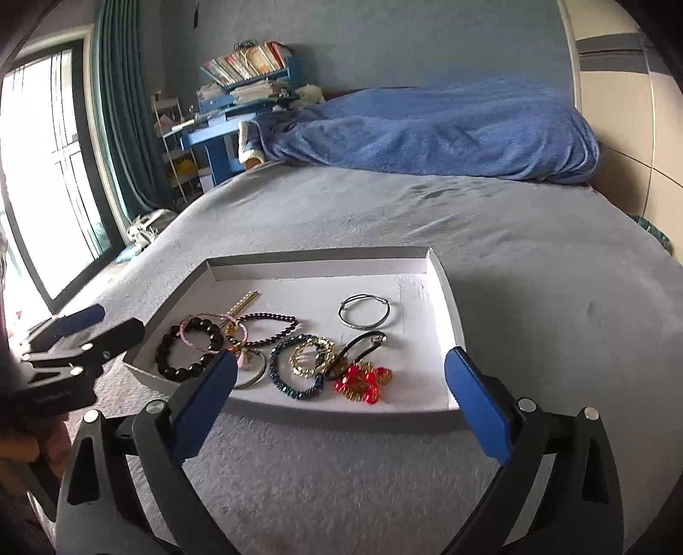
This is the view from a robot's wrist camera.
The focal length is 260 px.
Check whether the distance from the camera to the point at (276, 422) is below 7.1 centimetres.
nope
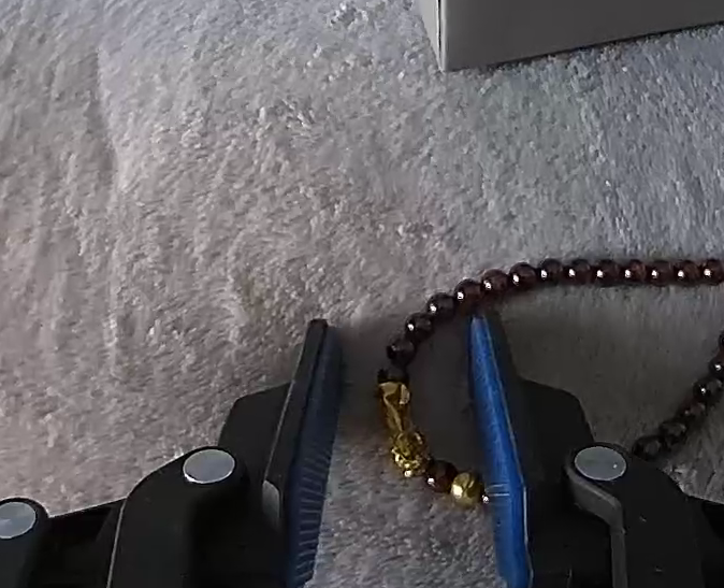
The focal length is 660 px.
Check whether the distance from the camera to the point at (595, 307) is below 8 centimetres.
nope
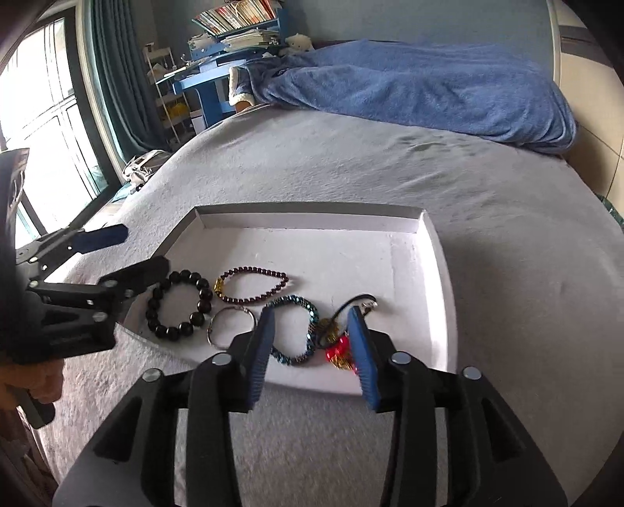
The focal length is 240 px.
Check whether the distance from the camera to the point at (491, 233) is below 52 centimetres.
yep
